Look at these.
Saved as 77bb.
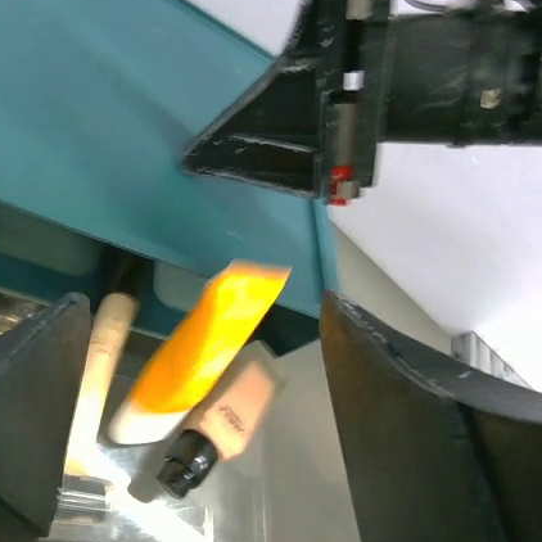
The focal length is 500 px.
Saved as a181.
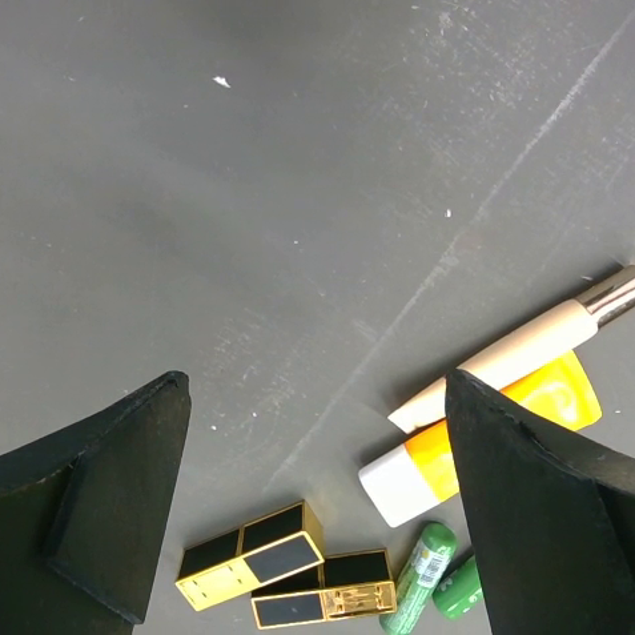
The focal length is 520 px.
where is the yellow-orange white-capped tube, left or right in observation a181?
Right

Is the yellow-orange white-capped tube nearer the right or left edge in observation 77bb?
Left

